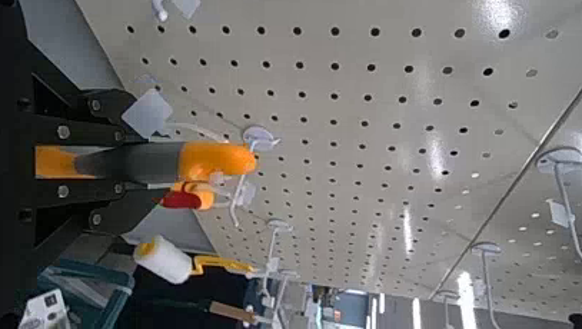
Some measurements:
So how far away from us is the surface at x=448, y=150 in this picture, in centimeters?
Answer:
Somewhere near 29.2 cm.
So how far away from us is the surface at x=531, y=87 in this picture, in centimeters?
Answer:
Somewhere near 23.2 cm.
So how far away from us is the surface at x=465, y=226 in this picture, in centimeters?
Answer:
Somewhere near 37.6 cm.
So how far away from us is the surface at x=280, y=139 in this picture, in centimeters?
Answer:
Somewhere near 32.6 cm.
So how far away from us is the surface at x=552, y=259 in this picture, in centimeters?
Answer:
Somewhere near 39.2 cm.
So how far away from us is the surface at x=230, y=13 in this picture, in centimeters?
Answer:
Somewhere near 23.6 cm.
